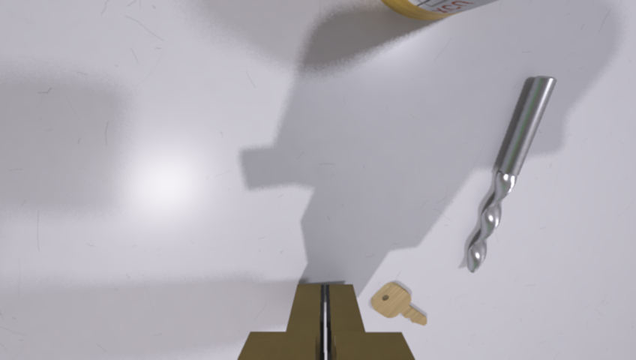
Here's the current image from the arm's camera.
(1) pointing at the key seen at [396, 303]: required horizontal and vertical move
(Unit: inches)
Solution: right: 1.6 and down: 0.2
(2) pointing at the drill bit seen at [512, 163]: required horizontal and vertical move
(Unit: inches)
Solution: right: 3.5 and up: 2.8
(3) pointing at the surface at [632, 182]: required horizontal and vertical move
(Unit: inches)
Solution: right: 6.8 and up: 2.4
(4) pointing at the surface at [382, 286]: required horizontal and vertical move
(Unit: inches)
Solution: right: 1.3 and up: 0.1
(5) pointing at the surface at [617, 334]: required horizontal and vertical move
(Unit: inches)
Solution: right: 8.4 and down: 1.9
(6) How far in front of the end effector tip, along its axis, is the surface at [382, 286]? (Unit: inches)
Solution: 0.4
